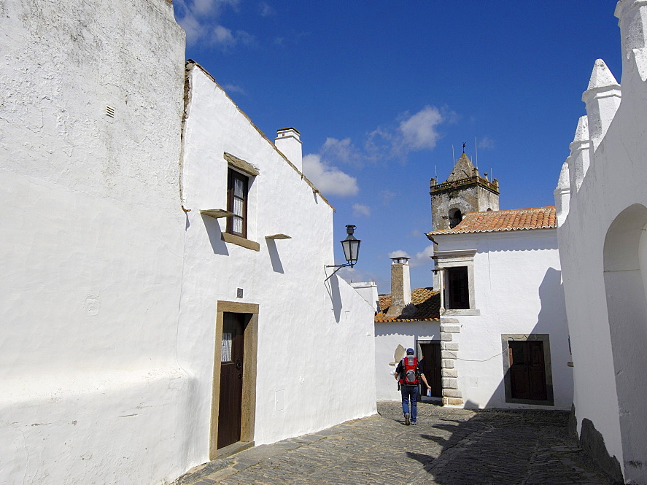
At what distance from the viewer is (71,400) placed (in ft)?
15.4

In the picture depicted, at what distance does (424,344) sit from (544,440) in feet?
28.7

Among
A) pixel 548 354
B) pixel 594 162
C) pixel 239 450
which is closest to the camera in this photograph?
pixel 594 162

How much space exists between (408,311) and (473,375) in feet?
13.1

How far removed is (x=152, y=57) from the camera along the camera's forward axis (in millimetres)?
6322

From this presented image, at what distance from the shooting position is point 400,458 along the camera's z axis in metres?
7.55

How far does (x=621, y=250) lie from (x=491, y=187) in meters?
27.9

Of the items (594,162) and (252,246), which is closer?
(594,162)

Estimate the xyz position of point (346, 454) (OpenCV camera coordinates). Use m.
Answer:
(0.35, 3.13, 7.72)

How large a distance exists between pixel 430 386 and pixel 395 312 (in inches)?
111

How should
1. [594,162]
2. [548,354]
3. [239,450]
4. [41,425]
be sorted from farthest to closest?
[548,354], [239,450], [594,162], [41,425]

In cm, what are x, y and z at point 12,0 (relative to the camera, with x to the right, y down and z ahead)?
(-278, -216, 472)

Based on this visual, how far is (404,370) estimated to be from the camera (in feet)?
36.1

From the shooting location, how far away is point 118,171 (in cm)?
564

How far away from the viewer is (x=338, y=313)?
10981 millimetres

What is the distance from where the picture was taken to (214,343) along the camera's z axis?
6.90 metres

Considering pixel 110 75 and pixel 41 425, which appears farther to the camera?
pixel 110 75

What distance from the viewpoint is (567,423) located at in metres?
11.2

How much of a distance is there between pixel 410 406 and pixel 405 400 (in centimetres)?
28

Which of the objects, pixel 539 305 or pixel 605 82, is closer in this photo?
pixel 605 82

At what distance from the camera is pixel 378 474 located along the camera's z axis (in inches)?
258

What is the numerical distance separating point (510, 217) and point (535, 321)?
3.78 metres

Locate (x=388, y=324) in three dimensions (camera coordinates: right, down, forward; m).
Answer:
(2.31, 2.90, 18.57)
